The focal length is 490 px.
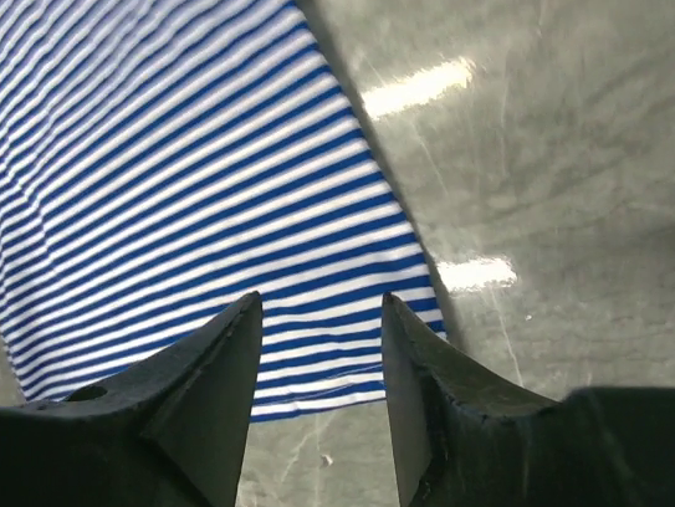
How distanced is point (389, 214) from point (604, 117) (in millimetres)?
87

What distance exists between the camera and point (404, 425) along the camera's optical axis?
9.8 cm

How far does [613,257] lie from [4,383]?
52.2 centimetres

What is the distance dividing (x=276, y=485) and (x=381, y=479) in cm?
7.8

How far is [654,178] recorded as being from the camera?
0.156m

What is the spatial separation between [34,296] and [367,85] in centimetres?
33.0

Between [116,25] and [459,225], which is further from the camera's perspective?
[116,25]

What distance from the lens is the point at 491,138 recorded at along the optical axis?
7.01 inches

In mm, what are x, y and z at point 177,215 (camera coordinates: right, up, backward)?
(-90, 21, -274)

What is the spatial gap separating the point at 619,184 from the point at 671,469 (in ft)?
0.507

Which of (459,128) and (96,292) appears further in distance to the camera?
(96,292)

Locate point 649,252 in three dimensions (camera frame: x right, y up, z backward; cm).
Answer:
(10.5, 0.0, -16.3)

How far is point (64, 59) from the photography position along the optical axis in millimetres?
287

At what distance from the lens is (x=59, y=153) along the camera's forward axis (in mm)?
315

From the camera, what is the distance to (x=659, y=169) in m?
0.155

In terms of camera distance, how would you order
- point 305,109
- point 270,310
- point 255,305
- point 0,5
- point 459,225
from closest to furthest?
1. point 255,305
2. point 459,225
3. point 305,109
4. point 270,310
5. point 0,5

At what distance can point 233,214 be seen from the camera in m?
0.253

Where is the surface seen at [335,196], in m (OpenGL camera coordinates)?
(-0.001, 0.025, -0.218)

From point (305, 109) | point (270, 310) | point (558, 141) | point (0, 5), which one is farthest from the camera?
point (0, 5)

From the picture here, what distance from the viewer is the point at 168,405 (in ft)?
0.237

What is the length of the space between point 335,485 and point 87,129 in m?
0.254

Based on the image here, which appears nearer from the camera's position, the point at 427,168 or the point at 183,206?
the point at 427,168

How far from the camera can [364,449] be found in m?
0.251
